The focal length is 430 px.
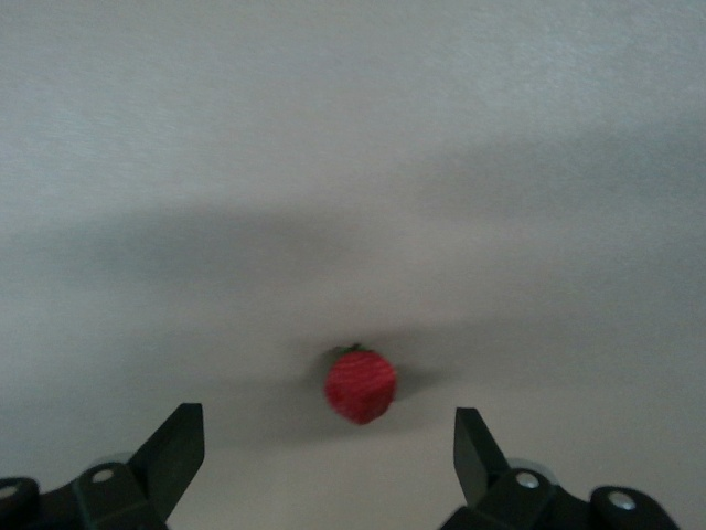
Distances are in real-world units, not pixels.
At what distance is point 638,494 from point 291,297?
13.8cm

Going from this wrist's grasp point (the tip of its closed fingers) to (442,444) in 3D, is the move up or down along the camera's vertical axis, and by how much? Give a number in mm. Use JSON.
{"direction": "down", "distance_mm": 23}

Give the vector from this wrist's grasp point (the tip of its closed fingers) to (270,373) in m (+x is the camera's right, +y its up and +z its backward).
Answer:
(-0.030, 0.013, -0.037)

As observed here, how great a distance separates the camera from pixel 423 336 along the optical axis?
19.3cm

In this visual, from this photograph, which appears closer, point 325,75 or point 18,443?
point 325,75

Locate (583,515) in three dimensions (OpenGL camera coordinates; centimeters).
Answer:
(5.3, -5.8, -10.0)

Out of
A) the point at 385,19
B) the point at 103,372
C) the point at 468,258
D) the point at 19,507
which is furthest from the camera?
the point at 103,372

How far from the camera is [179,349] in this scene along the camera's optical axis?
7.85 inches

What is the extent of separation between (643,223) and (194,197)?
18.8cm

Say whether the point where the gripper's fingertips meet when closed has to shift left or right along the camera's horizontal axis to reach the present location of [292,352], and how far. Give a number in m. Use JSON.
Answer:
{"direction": "left", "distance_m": 0.019}

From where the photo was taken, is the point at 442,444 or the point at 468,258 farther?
the point at 442,444

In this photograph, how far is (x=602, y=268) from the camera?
0.597ft

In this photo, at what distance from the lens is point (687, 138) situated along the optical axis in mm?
167

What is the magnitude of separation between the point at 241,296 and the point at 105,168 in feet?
0.26

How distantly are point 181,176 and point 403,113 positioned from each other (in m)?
0.10

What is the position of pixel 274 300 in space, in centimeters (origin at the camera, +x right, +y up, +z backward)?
(-3.7, -1.4, -19.1)

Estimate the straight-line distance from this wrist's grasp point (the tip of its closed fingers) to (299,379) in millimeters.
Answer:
42

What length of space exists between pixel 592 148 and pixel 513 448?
14.2 cm

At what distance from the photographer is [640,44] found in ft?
0.52

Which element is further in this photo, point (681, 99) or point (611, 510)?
point (681, 99)

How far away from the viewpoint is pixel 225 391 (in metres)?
0.20

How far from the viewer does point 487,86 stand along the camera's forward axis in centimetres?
16.5

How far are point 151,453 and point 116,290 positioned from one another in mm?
102

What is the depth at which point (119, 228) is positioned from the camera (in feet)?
0.61

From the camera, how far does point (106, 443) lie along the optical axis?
216 mm

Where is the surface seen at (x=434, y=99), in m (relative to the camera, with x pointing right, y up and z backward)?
(0.030, 0.066, -0.167)

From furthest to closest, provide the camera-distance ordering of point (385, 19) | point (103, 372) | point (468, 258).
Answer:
1. point (103, 372)
2. point (468, 258)
3. point (385, 19)
